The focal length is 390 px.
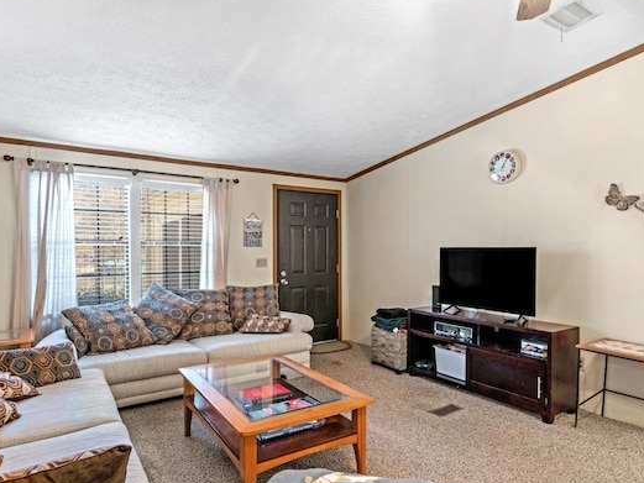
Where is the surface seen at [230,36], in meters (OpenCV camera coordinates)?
(-0.56, -1.24, 2.40)

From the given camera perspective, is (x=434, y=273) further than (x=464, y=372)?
Yes

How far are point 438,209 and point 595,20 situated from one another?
2102mm

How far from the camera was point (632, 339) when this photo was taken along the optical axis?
9.68 ft

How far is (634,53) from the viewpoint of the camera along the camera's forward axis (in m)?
3.00

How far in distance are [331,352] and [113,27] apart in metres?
3.98

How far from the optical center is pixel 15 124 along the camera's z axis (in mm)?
3276

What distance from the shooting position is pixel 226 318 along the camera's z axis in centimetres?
409

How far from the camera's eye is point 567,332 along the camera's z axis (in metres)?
3.09

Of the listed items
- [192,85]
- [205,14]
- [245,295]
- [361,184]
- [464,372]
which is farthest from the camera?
[361,184]

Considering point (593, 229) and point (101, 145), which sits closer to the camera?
point (593, 229)

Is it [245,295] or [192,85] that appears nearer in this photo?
[192,85]

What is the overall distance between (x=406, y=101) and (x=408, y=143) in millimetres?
1020

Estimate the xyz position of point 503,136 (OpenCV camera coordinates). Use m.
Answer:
(1.72, -0.99, 3.80)

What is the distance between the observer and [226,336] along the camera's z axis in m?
3.85

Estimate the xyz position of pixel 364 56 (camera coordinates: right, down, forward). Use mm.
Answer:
(289, -1287, 2786)

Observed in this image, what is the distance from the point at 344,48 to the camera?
8.80 feet

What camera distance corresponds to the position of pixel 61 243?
3.71 meters

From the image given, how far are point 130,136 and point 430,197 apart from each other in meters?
3.19

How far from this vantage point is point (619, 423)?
2.95 m

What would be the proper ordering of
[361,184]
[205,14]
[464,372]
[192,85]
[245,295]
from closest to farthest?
[205,14]
[192,85]
[464,372]
[245,295]
[361,184]

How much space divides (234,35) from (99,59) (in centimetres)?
89

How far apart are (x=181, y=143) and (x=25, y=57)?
163 cm
